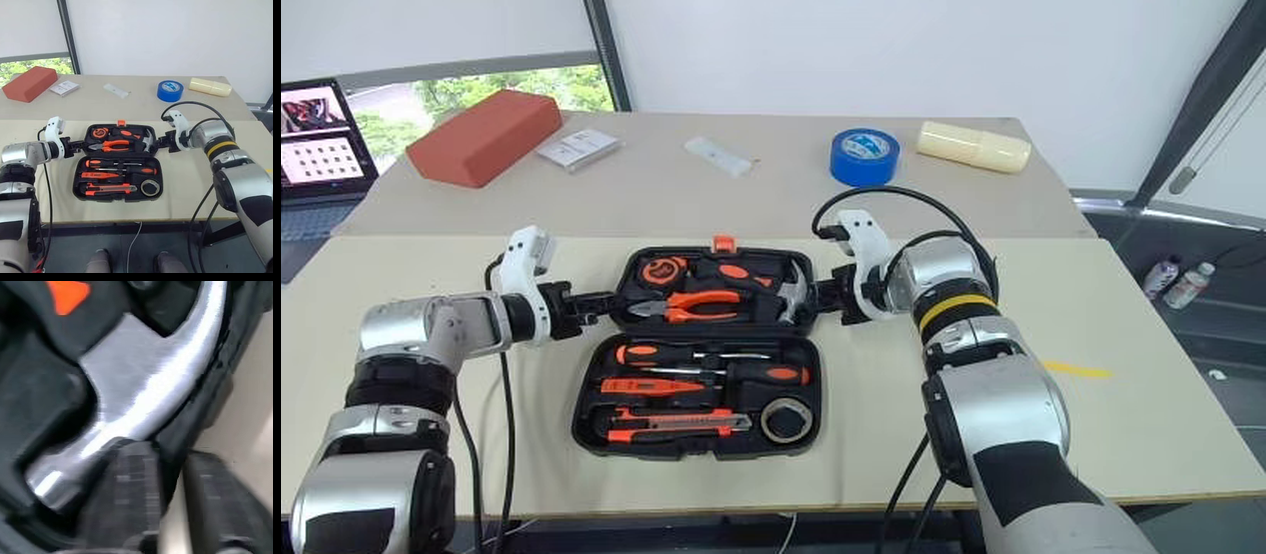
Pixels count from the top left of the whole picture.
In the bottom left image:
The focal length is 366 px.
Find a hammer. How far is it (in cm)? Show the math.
Position in the image: (145, 393)
Endpoints: (106, 336), (178, 407)
Apparent size = sqrt((178 - 106)^2 + (407 - 336)^2) = 101 px
True size ≈ 2.5 cm
Depth = focal length * true size / apparent size = 366 * 2.5 / 101 = 9.1 cm
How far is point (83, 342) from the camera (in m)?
0.091
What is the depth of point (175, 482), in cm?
9.1
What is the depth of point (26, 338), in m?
0.094
